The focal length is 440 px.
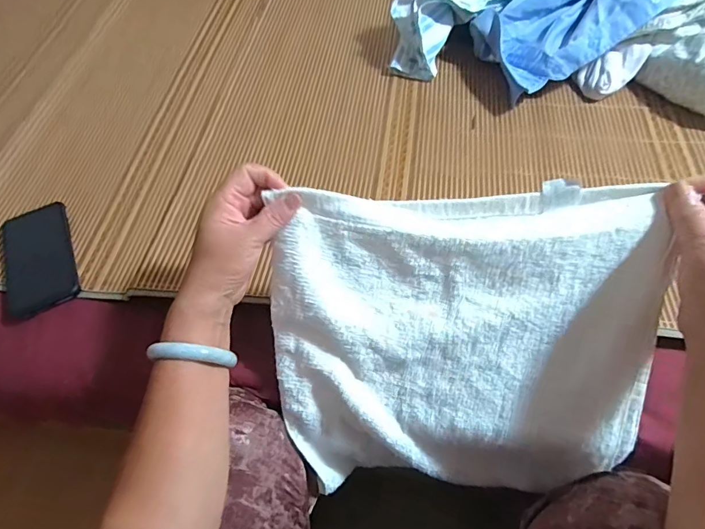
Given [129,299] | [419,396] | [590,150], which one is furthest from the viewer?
[590,150]

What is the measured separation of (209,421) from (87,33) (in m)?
0.834

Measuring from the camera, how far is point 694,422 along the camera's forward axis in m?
0.325

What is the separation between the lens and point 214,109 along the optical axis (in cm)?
69.7

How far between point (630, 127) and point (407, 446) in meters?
0.531

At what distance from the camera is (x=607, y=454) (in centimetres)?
42.5

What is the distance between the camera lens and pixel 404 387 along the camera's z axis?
42.7 cm

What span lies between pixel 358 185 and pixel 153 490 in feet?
1.344

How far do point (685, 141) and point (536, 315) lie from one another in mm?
411

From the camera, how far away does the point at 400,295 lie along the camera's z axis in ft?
1.310

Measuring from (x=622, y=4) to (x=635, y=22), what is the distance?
0.033 m

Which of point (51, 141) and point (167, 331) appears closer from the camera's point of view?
point (167, 331)

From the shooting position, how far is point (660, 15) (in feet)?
2.035

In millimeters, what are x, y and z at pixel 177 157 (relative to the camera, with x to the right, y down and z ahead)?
(-253, -155, 643)

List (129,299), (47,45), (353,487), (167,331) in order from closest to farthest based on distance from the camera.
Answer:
1. (167,331)
2. (129,299)
3. (353,487)
4. (47,45)

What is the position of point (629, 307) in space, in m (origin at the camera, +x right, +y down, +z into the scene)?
(0.236, 0.037, 0.383)

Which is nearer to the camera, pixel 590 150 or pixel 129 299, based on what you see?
pixel 129 299

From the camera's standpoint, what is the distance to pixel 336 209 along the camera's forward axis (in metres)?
0.384

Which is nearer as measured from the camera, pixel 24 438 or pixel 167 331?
pixel 167 331

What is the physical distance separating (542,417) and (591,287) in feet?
0.453

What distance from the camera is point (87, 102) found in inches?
28.82

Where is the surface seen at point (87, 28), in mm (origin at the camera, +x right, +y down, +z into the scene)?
(-505, -449, 848)

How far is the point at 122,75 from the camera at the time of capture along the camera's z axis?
756 millimetres
